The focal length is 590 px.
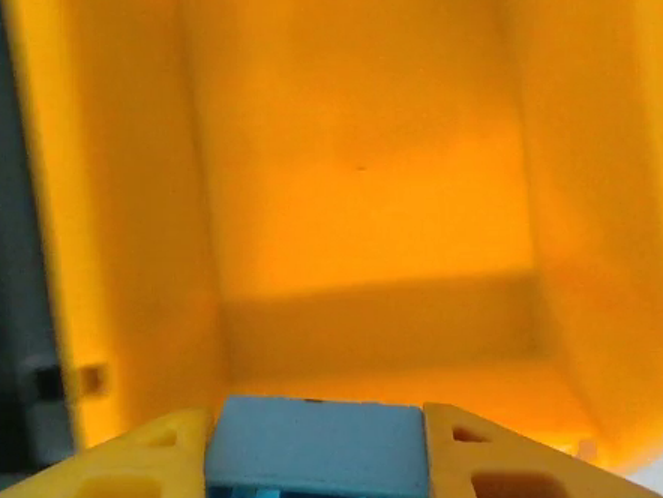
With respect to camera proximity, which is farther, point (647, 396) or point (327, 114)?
point (327, 114)

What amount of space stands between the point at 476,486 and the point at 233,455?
0.029 metres

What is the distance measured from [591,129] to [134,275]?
103 mm

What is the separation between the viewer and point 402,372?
187 millimetres

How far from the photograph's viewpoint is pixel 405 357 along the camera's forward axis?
0.613ft

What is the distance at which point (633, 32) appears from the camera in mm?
102

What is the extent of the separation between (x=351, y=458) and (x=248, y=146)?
0.409ft

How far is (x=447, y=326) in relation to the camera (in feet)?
0.606

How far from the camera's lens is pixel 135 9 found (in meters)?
0.137

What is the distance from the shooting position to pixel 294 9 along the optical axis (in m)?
0.172

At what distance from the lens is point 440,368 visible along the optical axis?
0.610ft

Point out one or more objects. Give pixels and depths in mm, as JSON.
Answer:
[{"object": "blue brick", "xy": [315, 491], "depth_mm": 68}]

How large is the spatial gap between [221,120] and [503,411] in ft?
0.378

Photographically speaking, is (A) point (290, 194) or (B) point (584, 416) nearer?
(B) point (584, 416)

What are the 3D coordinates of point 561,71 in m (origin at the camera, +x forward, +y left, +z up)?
(0.138, -0.054, 0.042)

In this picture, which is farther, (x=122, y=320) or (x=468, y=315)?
(x=468, y=315)

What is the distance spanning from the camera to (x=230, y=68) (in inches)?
6.91

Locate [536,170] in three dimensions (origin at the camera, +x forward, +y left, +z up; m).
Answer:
(0.168, -0.058, 0.022)
